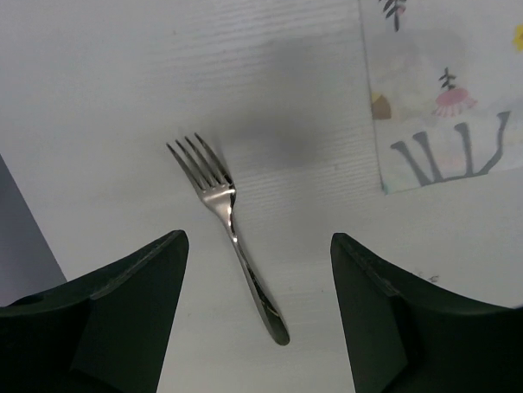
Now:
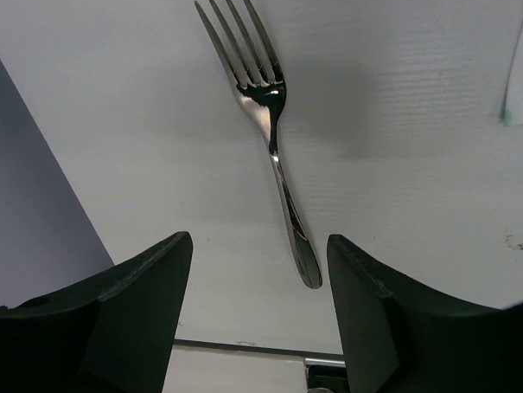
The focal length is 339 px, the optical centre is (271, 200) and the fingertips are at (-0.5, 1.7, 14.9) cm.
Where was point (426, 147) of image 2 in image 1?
[341, 215]
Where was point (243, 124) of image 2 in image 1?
[207, 217]
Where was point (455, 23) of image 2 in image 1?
[335, 136]
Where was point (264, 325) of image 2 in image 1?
[245, 391]
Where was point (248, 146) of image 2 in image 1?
[212, 233]
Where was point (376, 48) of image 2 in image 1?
[291, 155]
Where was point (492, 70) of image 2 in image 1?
[367, 160]
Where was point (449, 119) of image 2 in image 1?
[351, 194]
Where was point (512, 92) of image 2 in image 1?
[383, 172]
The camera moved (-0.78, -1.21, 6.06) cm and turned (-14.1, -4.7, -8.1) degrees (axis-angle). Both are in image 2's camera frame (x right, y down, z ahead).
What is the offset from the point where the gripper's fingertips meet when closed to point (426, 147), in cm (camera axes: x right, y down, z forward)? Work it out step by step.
Match in image 1: (341, 215)
Lens distortion: small
Without the rotation = (341, 215) rotated by (14.1, 4.7, 8.1) degrees = (375, 143)
Disparity in x = 375 - 426 = -51 px
Pixels from centre = 375 - 271 = 104 px
Depth = (focal length * move right - pixels from centre * move ahead) / disparity = (339 * (-0.78) - 104 * 6.06) / (-51) = (-264.42 - 630.24) / (-51) = -894.66 / (-51) = 17.5 cm
Right of the camera = (x - centre x) * depth / focal length = (426 - 271) * 17.5 / 339 = 8.0 cm
Down from the camera = (y - centre y) * depth / focal length = (147 - 200) * 17.5 / 339 = -2.7 cm
Offset = (right, down, depth) - fingertips = (8.0, -2.7, 17.5) - (-0.5, 1.7, 14.9) = (8.5, -4.4, 2.6) cm
Between the fingers? no
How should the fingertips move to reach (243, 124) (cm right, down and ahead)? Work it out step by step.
Match in image 1: (207, 217)
Lens distortion: small
Without the rotation = (207, 217) rotated by (14.1, 4.7, 8.1) degrees = (239, 126)
Disparity in x = 239 - 243 = -4 px, too small to triangulate
Estimated depth ~ 18.0 cm
Right of the camera = (x - centre x) * depth / focal length = (243 - 271) * 18.0 / 339 = -1.5 cm
Down from the camera = (y - centre y) * depth / focal length = (124 - 200) * 18.0 / 339 = -4.0 cm
Offset = (right, down, depth) - fingertips = (-1.5, -4.0, 18.0) - (-0.5, 1.7, 14.9) = (-1.0, -5.7, 3.1) cm
Between the fingers? no
